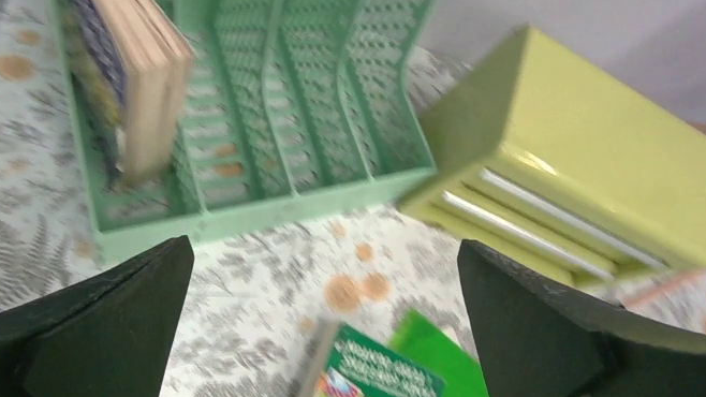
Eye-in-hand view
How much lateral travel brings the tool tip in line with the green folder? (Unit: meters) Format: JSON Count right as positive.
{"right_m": 0.100}

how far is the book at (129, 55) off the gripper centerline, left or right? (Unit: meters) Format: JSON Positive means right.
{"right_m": -0.116}

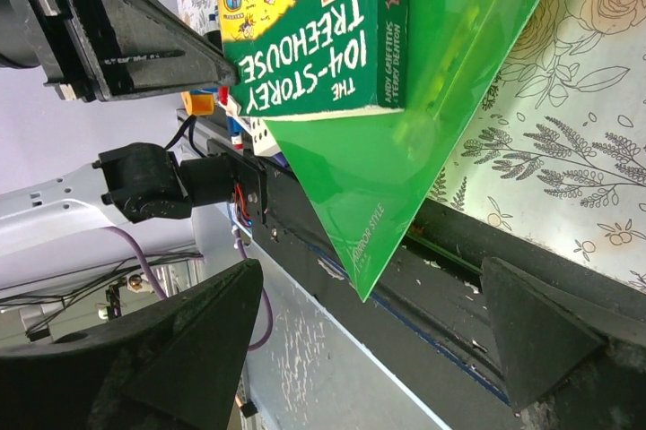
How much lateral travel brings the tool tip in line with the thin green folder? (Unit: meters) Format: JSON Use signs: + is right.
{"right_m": -0.004}

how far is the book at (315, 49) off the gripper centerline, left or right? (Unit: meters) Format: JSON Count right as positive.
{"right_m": -0.033}

